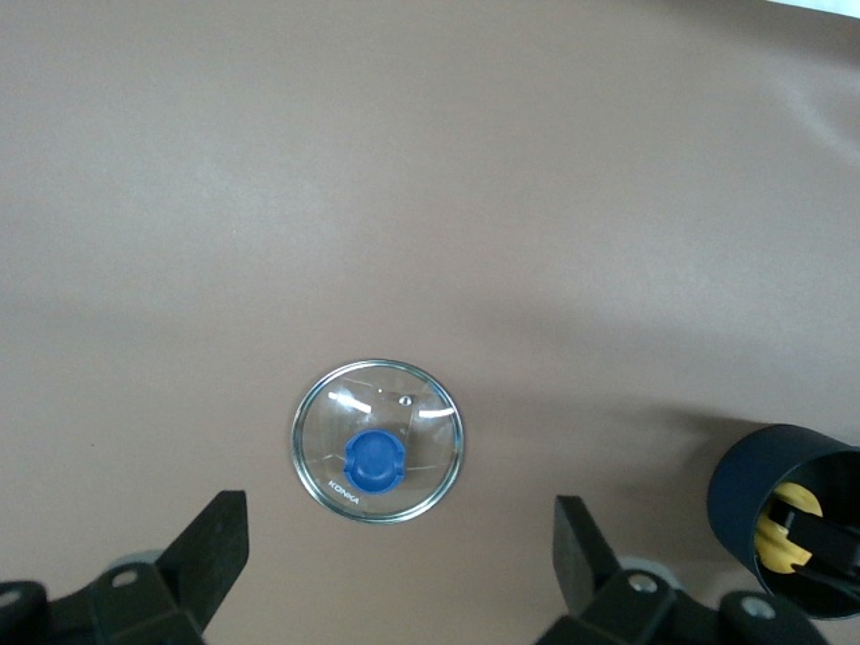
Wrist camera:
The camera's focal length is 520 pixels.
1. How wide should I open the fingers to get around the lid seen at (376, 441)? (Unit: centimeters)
17.2 cm.
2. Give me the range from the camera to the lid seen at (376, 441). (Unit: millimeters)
479 mm.
